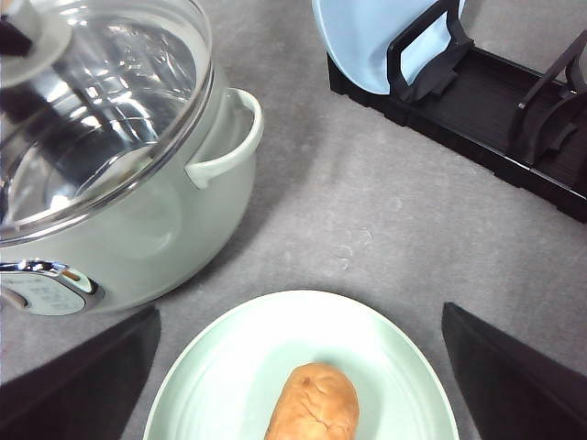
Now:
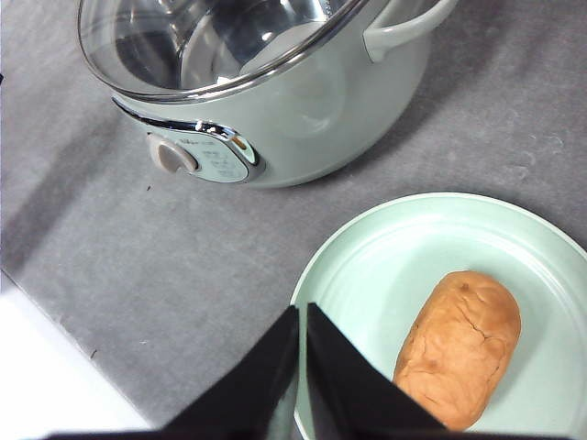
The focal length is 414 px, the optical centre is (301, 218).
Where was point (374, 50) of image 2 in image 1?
[198, 180]
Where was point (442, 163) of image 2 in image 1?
[280, 263]
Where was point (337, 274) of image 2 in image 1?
[193, 391]
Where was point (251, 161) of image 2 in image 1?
[87, 291]
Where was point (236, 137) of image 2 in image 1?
[67, 270]
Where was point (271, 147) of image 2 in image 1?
[110, 272]
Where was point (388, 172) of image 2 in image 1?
[234, 277]
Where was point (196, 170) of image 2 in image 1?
[26, 306]
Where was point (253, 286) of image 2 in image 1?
hidden
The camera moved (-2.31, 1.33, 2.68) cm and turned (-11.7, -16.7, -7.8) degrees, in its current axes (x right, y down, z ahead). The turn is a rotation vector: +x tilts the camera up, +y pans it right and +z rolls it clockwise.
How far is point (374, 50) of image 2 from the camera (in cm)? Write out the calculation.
In image 1: (198, 180)
Lens distortion: small
Corrected for the turn = (198, 180) rotated by (11.7, 16.7, 7.8) degrees = (331, 88)
Shift in x = 331 - 374 = -43 px
Pixels from centre = 331 - 301 = 30 px
Depth = (focal length · move right - pixels from centre · move ahead) / shift = (414 · (-2.31) - 30 · 2.68) / (-43) = (-956.34 - 80.4) / (-43) = -1036.74 / (-43) = 24.1 cm
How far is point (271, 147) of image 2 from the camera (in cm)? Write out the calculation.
In image 1: (110, 272)
Lens distortion: small
Corrected for the turn = (110, 272) rotated by (11.7, 16.7, 7.8) degrees = (243, 169)
Shift in x = 243 - 271 = -28 px
Pixels from centre = 243 - 301 = -58 px
Depth = (focal length · move right - pixels from centre · move ahead) / shift = (414 · (-2.31) - (-58) · 2.68) / (-28) = (-956.34 - (-155.44)) / (-28) = -800.9 / (-28) = 28.6 cm
